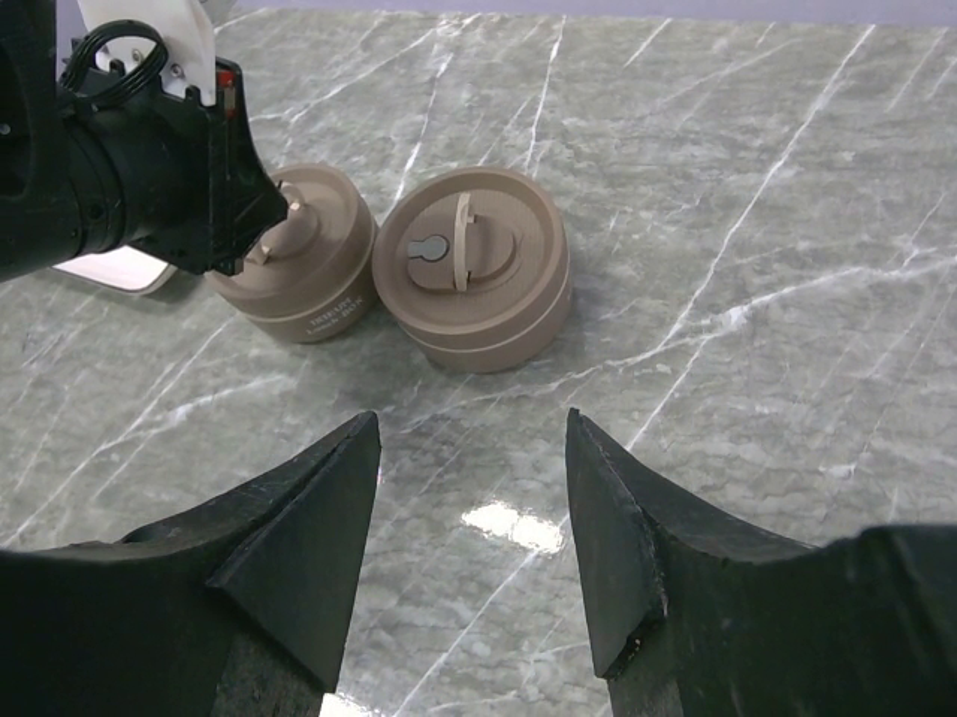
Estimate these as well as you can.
Query: How far would the fingers have to move in a straight line to touch the beige lid seen at x=470, y=257?
Result: 204 millimetres
